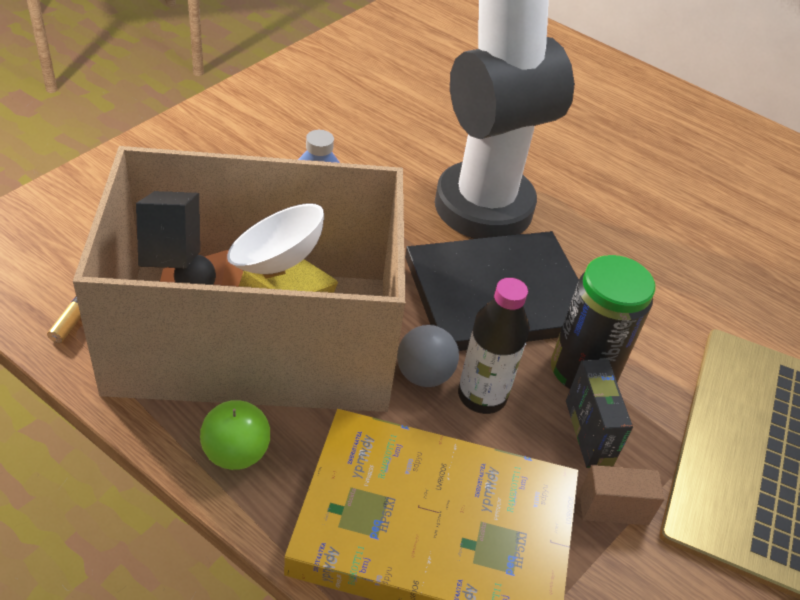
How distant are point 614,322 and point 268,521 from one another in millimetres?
392

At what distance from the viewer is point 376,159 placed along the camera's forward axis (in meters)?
1.239

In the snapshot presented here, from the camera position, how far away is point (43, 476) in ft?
5.027

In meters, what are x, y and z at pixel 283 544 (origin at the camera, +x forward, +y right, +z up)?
(0.826, -0.108, -0.228)

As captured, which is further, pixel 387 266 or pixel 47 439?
pixel 47 439

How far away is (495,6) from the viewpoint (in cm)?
97.2

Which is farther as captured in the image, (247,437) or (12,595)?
(12,595)

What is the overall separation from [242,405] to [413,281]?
1.006 feet

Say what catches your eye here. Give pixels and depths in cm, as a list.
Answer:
- box (621,495): 84.2 cm

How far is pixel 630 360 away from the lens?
3.378ft

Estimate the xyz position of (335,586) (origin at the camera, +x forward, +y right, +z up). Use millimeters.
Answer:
(796, -58, -257)

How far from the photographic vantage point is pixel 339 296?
32.14 inches

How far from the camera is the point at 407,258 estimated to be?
109.7 centimetres

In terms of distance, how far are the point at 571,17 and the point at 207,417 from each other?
103.4cm

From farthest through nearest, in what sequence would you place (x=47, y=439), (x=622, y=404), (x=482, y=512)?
1. (x=47, y=439)
2. (x=622, y=404)
3. (x=482, y=512)

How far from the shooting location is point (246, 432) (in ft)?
2.749

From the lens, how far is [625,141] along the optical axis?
1.332 metres

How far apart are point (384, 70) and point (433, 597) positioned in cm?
88.3
